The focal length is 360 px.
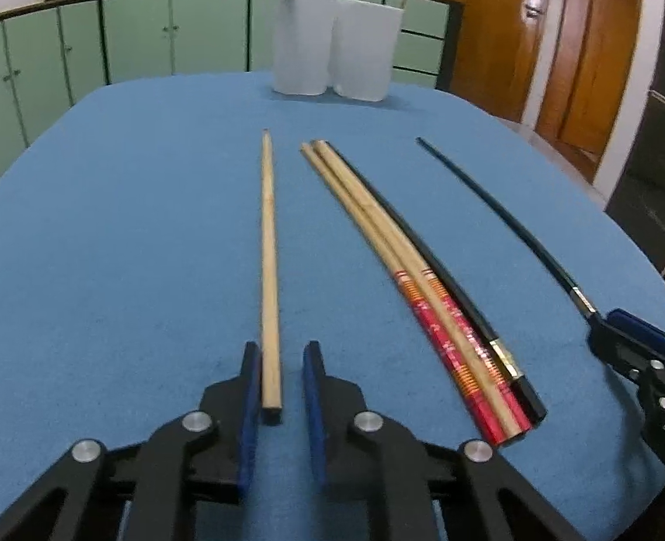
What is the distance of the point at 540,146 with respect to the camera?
2.160m

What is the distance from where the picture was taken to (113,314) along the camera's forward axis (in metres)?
0.129

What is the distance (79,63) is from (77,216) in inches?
79.53

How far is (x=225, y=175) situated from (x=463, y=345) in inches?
6.89

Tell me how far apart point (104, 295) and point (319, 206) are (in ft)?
0.415

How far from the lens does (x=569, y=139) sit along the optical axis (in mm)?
2403

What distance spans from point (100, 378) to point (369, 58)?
402 mm

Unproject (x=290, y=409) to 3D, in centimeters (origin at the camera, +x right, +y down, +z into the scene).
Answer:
(-1.3, 4.7, 11.5)

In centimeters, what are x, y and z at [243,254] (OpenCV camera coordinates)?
(-4.2, -0.8, 16.8)

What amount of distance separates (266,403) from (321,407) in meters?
0.028

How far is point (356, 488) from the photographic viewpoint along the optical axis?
65mm

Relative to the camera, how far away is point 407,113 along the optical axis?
0.375 meters

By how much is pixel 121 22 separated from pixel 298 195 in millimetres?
2233

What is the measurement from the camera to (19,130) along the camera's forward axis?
1.033 metres

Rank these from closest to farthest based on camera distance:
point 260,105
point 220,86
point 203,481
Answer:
point 203,481, point 260,105, point 220,86

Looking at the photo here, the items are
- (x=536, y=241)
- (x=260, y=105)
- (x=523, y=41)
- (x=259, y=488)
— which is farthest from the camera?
(x=523, y=41)

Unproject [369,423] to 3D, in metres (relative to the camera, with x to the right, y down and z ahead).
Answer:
(0.009, 0.035, 0.078)

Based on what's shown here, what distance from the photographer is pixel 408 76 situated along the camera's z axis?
1845 millimetres

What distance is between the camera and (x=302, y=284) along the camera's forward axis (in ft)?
0.522

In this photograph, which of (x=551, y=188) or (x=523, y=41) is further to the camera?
(x=523, y=41)

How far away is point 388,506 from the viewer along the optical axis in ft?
0.179

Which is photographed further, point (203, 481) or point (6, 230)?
point (6, 230)

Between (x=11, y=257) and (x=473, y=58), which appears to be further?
(x=473, y=58)
